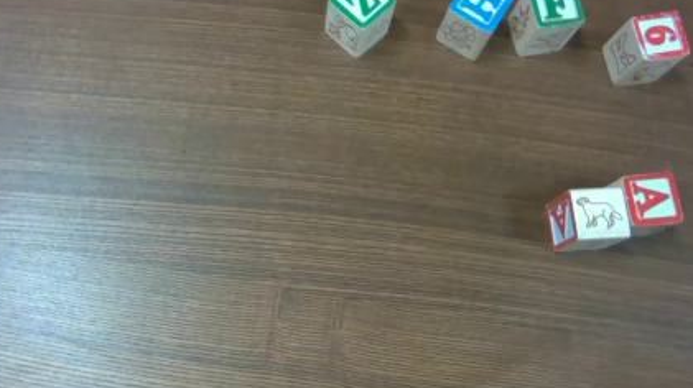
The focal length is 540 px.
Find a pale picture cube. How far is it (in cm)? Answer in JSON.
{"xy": [483, 0], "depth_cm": 32.1}
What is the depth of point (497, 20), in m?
0.318
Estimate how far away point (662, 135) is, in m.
0.336
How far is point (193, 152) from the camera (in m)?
0.333
